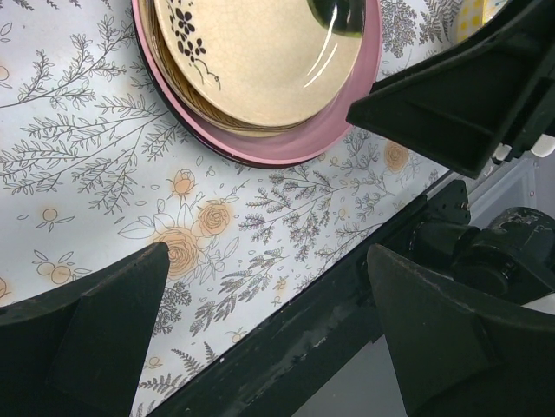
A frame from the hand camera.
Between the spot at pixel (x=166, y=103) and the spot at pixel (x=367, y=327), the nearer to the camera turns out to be the spot at pixel (x=166, y=103).
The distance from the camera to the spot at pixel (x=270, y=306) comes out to 325 mm.
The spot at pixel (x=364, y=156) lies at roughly 353 mm from the camera.
